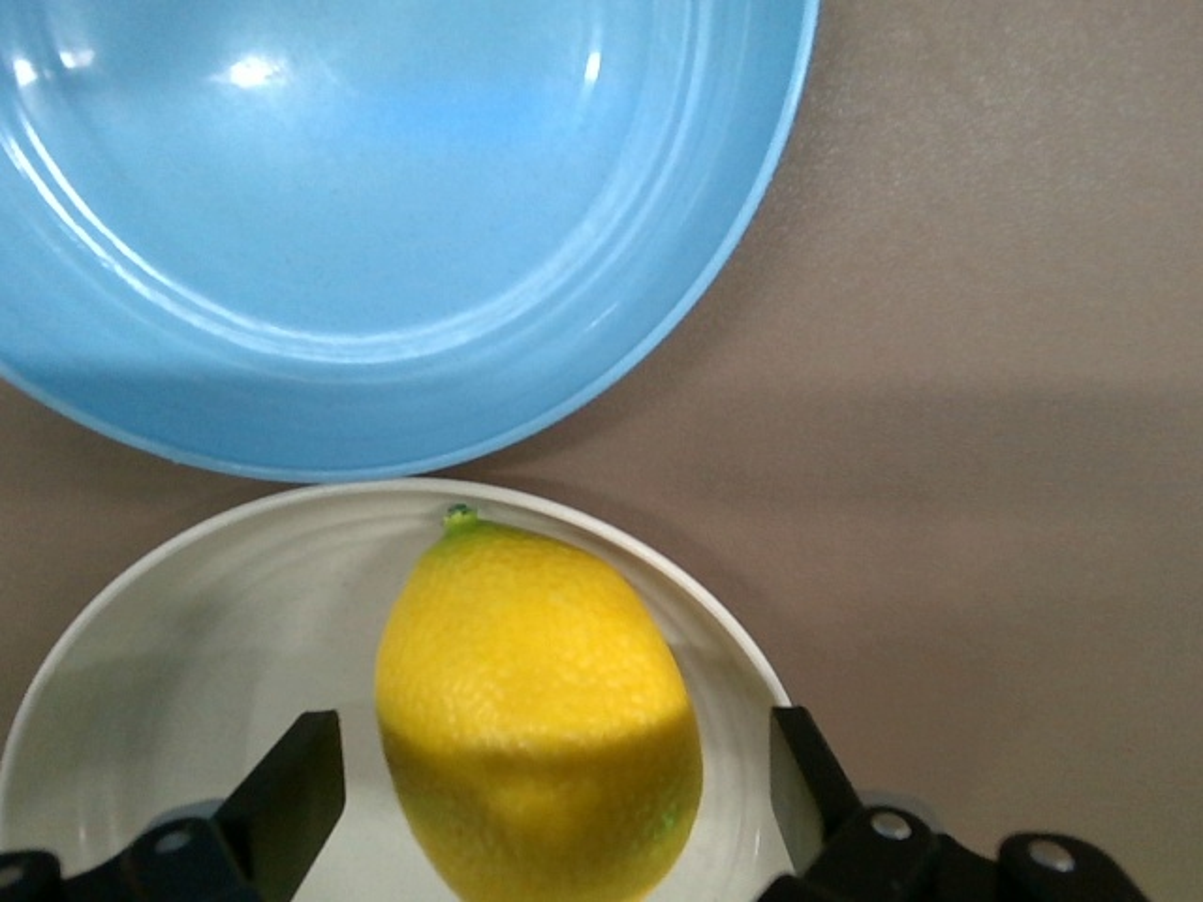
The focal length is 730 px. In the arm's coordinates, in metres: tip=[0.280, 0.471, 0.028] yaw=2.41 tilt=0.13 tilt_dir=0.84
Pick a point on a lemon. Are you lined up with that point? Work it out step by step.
Lemon: pixel (534, 707)
Where the gripper would land: (558, 718)
Error right in the picture ≈ -0.003 m
Error up in the picture ≈ 0.019 m
Picture right, in the arm's axes = (cos(yaw), sin(yaw)) = (cos(2.41), sin(2.41)) = (-0.744, 0.668)
Picture up, in the arm's axes = (-sin(yaw), cos(yaw)) = (-0.668, -0.744)
Move = error right · picture right + error up · picture up = -0.003 · (-0.744, 0.668) + 0.019 · (-0.668, -0.744) = (-0.010, -0.016) m
New position = tip + move = (0.280, 0.471) + (-0.010, -0.016) = (0.270, 0.455) m
Distance to move = √((-0.010)² + (-0.016)²) = 0.019 m
Lined up (within 0.02 m)? 0.019 < 0.02, so yes
